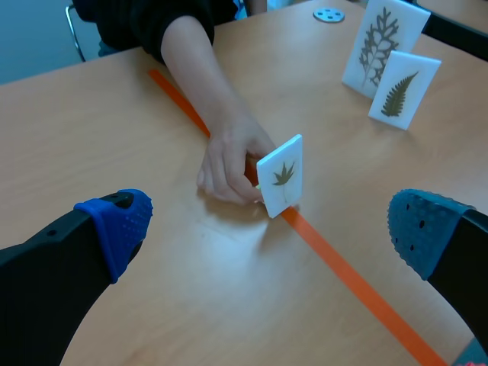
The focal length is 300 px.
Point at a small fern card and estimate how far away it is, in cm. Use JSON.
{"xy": [409, 72], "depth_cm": 41.5}
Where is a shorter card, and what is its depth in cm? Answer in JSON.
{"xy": [280, 169], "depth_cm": 30.5}
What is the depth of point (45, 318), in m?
0.068
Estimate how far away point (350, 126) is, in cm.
47.0
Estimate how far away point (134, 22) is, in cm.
45.8
